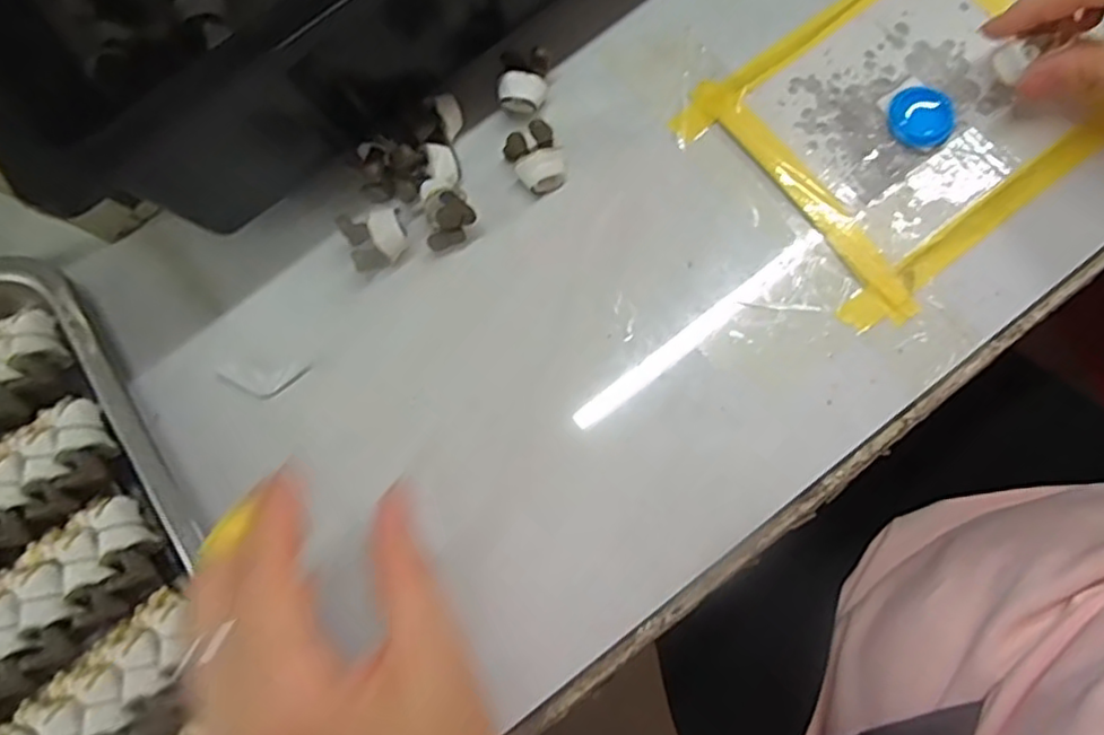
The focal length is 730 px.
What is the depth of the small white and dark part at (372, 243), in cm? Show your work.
Edge pixels: (365, 211), (384, 267)
Actual span ≈ 2.7 cm
Apparent span = √((384 − 365)² + (267 − 211)²) = 59 px
Distance from the camera = focal length × actual span ÷ apparent span = 730 × 2.7 ÷ 59 = 33.4 cm
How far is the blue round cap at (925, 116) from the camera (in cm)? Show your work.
Edge pixels: (921, 83), (921, 152)
Actual span ≈ 3.2 cm
Apparent span = 152 − 83 = 69 px
Distance from the camera = focal length × actual span ÷ apparent span = 730 × 3.2 ÷ 69 = 33.9 cm
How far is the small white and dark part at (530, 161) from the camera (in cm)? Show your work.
Edge pixels: (517, 129), (556, 190)
Actual span ≈ 3.3 cm
Apparent span = √((556 − 517)² + (190 − 129)²) = 72 px
Distance from the camera = focal length × actual span ÷ apparent span = 730 × 3.3 ÷ 72 = 33.5 cm
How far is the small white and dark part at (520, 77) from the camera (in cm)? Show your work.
Edge pixels: (530, 49), (530, 116)
Actual span ≈ 3.2 cm
Apparent span = 116 − 49 = 67 px
Distance from the camera = focal length × actual span ÷ apparent span = 730 × 3.2 ÷ 67 = 34.9 cm
